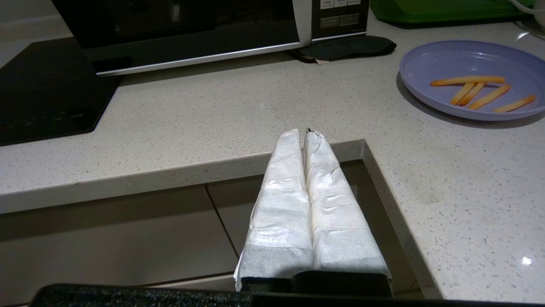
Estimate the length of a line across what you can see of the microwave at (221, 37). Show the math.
Physical span ≈ 43.6 cm
Edge pixels: (75, 37), (337, 37)
Span in the image = 337 − 75 = 262 px
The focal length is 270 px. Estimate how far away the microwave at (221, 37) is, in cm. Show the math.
Depth = focal length × physical span / span in the image = 270 × 43.6 / 262 = 44.9 cm
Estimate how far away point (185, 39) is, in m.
0.456
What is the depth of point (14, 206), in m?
0.360
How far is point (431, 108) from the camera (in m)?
0.372
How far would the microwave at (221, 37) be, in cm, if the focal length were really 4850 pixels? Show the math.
Depth = focal length × physical span / span in the image = 4850 × 43.6 / 262 = 807.1 cm
